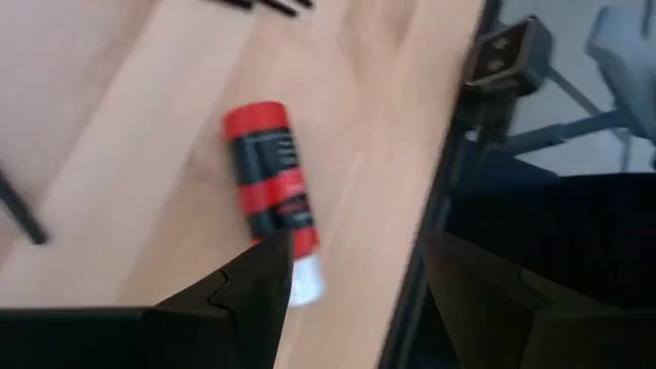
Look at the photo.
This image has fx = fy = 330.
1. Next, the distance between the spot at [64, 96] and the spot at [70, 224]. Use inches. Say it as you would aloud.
Two inches.
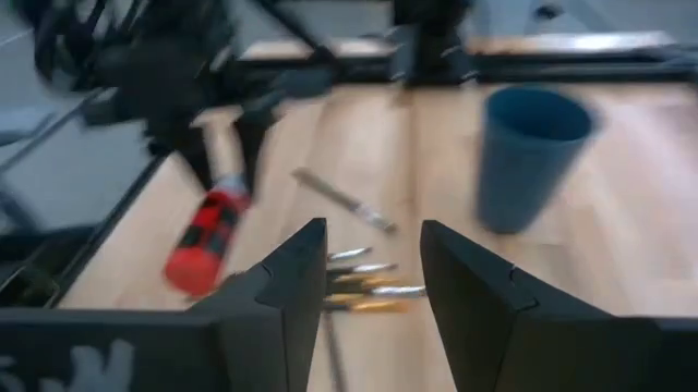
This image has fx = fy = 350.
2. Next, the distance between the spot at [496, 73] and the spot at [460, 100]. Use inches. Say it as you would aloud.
Three inches.
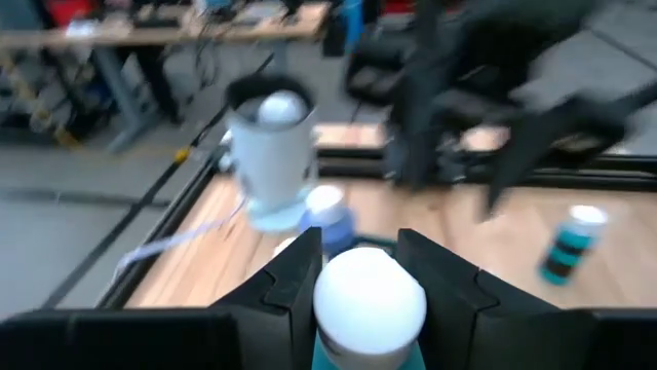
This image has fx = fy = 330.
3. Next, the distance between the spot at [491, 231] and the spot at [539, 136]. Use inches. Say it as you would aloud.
Eleven inches.
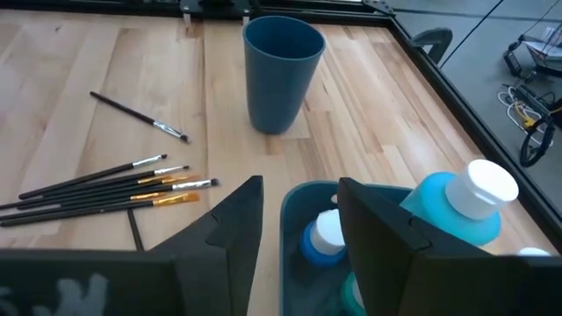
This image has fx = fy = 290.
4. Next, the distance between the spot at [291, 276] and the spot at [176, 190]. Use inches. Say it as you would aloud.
Six inches.
